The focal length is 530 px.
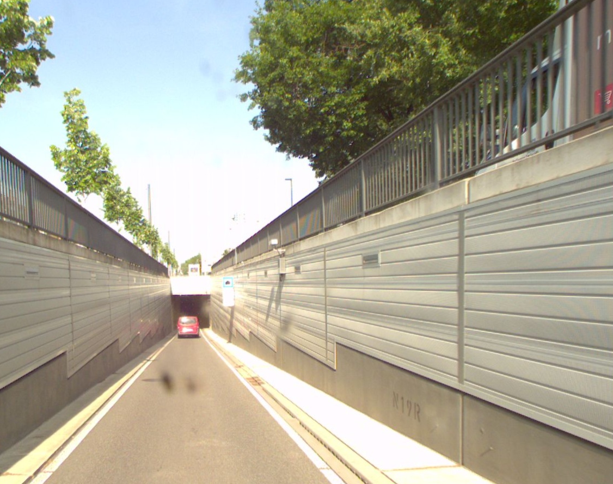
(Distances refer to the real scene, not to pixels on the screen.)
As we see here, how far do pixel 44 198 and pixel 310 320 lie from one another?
6015 mm

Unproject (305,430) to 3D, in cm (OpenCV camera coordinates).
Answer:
(-6, 252, 707)

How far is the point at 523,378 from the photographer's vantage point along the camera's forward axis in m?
4.60

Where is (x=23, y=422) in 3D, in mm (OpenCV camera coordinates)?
(-3663, 2293, 6005)

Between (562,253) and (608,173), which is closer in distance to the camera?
(608,173)

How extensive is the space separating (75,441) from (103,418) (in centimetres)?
148

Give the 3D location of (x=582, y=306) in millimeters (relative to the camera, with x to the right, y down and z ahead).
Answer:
(1754, 466, 4041)

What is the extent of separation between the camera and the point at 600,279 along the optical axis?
389 cm

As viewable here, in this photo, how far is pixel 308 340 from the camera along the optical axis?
11760 mm

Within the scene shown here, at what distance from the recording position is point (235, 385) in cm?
1186

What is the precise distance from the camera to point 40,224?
8.30 metres

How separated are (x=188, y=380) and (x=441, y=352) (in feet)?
27.8

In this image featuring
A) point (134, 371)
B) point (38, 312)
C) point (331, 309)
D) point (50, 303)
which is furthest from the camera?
point (134, 371)

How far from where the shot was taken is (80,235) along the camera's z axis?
11592 mm

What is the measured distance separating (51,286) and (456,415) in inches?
241

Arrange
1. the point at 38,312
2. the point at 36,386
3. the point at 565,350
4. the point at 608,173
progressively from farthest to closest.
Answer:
the point at 38,312 > the point at 36,386 > the point at 565,350 > the point at 608,173

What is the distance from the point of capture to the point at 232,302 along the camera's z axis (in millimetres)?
29456

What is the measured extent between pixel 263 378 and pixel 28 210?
24.4ft

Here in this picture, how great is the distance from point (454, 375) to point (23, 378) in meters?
5.23

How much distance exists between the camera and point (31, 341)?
6.58m

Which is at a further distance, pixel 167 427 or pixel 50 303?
pixel 50 303

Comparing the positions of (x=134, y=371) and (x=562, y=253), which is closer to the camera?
(x=562, y=253)

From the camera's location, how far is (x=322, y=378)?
1072 centimetres
